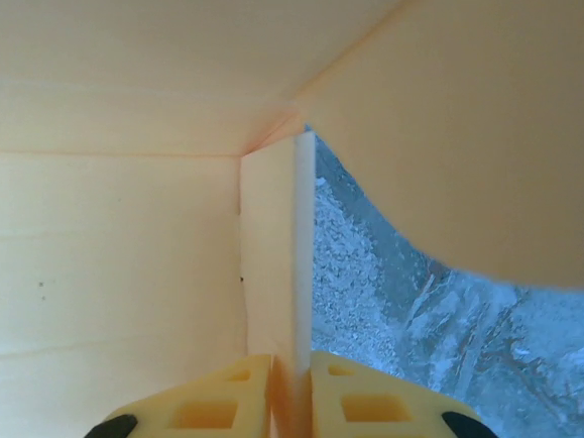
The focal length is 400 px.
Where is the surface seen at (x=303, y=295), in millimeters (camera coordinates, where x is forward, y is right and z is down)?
(80, 2, 15)

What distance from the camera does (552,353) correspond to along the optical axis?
0.180 metres

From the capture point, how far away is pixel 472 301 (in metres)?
0.158

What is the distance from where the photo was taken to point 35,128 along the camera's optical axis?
0.267 ft

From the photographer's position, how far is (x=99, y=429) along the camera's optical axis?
61 mm

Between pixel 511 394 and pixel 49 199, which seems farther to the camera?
pixel 511 394

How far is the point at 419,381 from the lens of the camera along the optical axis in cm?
14.9

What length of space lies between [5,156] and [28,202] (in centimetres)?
1.2

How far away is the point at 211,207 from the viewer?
112 millimetres

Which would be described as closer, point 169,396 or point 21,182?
point 169,396

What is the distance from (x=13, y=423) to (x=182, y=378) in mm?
41

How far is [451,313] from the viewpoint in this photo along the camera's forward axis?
15.4cm

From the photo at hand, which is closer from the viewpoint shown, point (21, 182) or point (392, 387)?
point (392, 387)

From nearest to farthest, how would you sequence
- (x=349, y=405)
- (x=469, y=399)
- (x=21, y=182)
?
1. (x=349, y=405)
2. (x=21, y=182)
3. (x=469, y=399)

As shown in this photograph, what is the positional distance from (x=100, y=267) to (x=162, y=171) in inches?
1.19

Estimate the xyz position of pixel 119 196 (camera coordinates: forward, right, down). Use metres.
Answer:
(0.103, -0.046, -0.006)

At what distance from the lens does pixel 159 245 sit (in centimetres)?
10.7

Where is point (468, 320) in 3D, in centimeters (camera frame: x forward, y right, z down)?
(15.8, 7.1, 4.1)

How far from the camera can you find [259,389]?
0.073 m

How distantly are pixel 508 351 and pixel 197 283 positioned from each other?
13.8 cm

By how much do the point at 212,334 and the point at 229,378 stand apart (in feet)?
0.127

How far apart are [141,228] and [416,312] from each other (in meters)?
0.101

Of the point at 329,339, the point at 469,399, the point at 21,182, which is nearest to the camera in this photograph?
the point at 21,182
